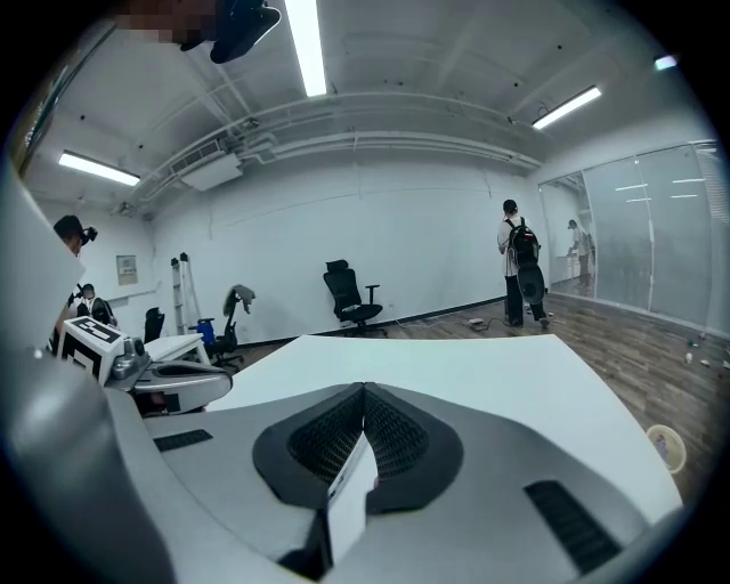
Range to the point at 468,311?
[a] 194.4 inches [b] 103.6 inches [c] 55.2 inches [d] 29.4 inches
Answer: [b] 103.6 inches
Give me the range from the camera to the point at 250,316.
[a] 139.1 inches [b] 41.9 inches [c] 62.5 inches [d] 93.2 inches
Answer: [d] 93.2 inches
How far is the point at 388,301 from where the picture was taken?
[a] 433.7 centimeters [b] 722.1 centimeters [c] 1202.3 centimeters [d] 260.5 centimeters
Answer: [d] 260.5 centimeters
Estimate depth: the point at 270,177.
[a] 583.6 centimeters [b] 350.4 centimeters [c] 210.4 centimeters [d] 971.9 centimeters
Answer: [c] 210.4 centimeters
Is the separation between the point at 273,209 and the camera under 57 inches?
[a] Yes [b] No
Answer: [b] No
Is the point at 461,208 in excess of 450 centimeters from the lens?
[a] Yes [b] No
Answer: [b] No
